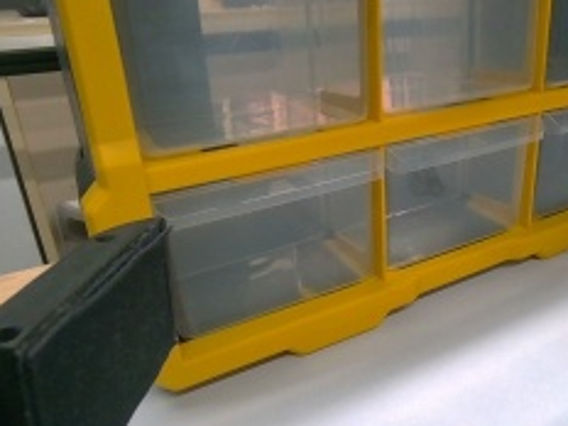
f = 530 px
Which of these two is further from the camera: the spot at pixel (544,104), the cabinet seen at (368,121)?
the spot at pixel (544,104)
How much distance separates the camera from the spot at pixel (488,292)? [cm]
about 32.9 centimeters
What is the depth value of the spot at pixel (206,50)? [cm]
about 22.9 centimeters
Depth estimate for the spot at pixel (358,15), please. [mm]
about 252 millimeters
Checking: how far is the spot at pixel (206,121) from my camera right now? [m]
about 0.239 meters
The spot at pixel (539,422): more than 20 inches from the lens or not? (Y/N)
N
